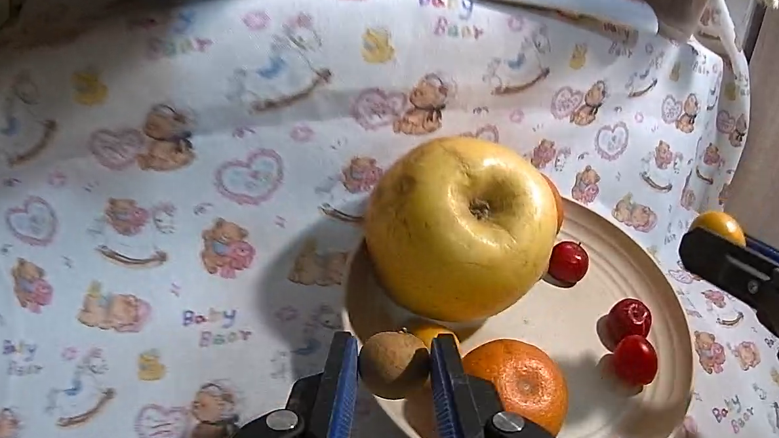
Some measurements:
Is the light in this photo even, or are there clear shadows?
There are clear shadows, including a dark one on the cloth to the left of the big yellow fruit.

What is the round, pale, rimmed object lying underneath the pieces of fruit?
It is a cream-coloured plate.

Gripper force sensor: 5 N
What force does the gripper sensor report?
5 N

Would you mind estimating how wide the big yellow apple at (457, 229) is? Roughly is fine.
About 8 cm.

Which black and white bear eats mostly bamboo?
The giant panda

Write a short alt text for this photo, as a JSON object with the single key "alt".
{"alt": "A robot gripper holding a small brown round object beside a plate of fruit on a cloth printed with bears"}

